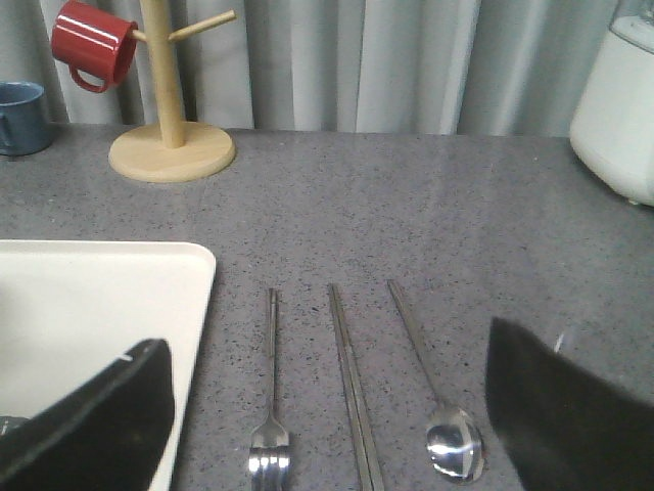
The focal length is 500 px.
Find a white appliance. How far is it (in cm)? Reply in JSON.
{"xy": [618, 102], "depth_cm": 54.0}
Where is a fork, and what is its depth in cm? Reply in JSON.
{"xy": [271, 410], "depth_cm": 33.2}
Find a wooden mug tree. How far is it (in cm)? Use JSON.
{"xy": [169, 143], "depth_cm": 61.6}
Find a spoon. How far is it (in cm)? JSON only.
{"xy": [439, 410], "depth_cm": 34.4}
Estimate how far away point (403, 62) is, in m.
0.663
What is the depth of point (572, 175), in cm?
63.3
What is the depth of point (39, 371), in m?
0.353
